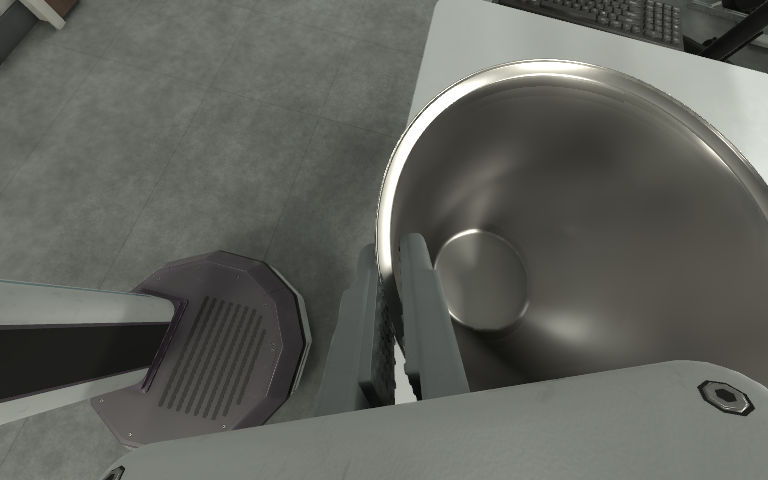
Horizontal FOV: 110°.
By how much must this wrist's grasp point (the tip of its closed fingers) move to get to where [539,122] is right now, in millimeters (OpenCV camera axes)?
(94, -76, 29)

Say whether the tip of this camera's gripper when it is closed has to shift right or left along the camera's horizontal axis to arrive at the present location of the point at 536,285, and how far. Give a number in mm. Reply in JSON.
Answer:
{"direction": "right", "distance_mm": 124}

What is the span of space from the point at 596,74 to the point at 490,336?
0.183 m

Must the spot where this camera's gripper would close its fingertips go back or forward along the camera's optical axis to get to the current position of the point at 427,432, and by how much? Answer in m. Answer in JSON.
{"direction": "back", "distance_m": 0.106}

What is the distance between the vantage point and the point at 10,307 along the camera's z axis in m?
0.372

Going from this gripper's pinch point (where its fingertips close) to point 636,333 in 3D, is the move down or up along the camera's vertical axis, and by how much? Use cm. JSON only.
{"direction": "down", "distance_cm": 5.9}

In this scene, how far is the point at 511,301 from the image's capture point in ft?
0.764

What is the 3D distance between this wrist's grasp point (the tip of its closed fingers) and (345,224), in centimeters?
95.7

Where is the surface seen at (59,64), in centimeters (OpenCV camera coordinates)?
(-140.1, -75.7, 117.7)

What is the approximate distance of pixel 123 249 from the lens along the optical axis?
99.2cm

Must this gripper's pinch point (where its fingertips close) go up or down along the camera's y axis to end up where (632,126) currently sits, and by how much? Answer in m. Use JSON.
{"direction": "up", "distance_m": 0.067}

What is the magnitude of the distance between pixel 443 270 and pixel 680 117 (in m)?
0.167

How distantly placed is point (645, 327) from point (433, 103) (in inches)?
7.46

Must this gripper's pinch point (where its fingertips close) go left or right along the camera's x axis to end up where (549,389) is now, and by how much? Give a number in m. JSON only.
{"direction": "right", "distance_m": 0.018}

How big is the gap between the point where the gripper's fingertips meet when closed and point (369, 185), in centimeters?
102.5

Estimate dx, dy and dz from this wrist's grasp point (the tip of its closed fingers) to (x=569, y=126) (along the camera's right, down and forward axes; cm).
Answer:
(11.2, -7.3, 2.8)

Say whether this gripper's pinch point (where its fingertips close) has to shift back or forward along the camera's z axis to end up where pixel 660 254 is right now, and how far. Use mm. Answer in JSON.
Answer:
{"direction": "forward", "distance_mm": 28}

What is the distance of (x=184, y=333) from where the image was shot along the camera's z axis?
707 mm

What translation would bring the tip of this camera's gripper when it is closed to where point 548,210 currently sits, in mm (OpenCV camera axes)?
(127, -24, 75)

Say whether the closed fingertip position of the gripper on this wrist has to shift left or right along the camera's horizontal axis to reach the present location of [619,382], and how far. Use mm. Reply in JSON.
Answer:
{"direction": "right", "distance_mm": 27}
